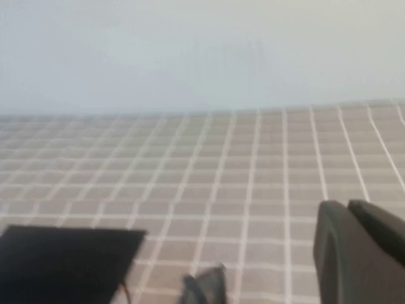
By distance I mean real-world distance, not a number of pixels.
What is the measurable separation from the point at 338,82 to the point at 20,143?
60.0 cm

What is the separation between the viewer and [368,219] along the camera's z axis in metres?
0.101

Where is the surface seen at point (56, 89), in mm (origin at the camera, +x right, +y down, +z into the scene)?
(-288, -138, 785)

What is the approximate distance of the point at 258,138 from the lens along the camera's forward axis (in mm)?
648

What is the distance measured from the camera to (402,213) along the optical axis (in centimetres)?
44.7

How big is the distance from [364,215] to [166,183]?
17.97 inches

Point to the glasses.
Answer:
(205, 288)

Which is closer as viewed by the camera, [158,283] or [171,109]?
[158,283]

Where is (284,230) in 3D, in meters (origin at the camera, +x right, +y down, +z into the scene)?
(0.100, 0.085, 0.437)

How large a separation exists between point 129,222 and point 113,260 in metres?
0.076

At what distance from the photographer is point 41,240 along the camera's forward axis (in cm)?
44.3

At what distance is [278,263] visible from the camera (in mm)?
395

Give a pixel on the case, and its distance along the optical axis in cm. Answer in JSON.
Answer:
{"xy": [63, 266], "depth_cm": 40.5}

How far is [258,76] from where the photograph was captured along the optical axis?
700 millimetres

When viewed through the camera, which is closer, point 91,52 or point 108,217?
point 108,217

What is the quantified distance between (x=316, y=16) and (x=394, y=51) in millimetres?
148

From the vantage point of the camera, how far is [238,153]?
1.998 ft

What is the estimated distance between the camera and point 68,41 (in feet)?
2.370

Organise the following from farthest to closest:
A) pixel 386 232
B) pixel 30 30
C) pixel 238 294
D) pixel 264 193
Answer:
pixel 30 30 > pixel 264 193 > pixel 238 294 > pixel 386 232
